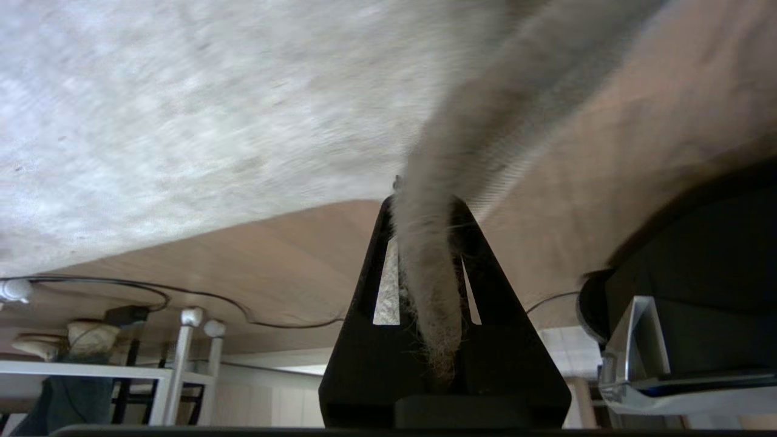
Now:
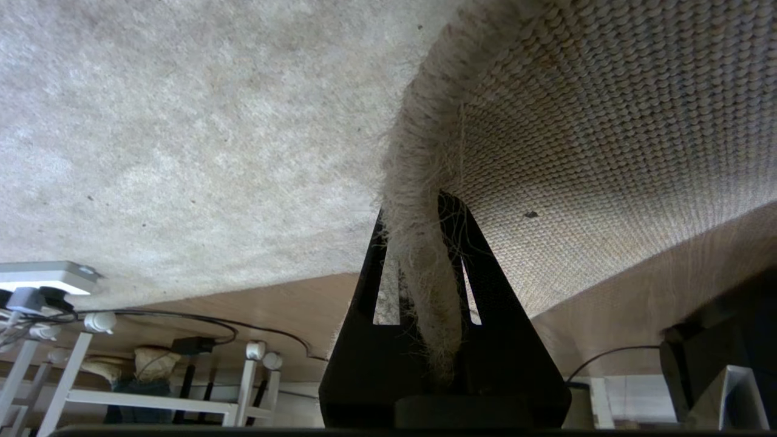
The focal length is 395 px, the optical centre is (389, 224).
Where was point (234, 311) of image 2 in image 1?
[158, 273]
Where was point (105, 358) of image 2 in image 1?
[38, 336]
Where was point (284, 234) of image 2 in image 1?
[175, 176]
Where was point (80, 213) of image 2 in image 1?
out of view
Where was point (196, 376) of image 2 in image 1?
[144, 351]
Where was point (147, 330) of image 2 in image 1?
[74, 301]
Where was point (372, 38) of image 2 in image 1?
out of view
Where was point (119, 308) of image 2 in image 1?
[31, 274]
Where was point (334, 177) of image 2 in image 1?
[200, 105]
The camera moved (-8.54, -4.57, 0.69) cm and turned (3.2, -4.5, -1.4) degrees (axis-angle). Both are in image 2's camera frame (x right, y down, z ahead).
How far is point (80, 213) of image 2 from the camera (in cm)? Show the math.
In image 1: out of view, so can't triangulate
Depth by eye ~ 43.2 cm
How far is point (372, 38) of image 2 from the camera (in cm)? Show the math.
In image 1: out of view, so can't triangulate
Depth by eye ~ 22.6 cm
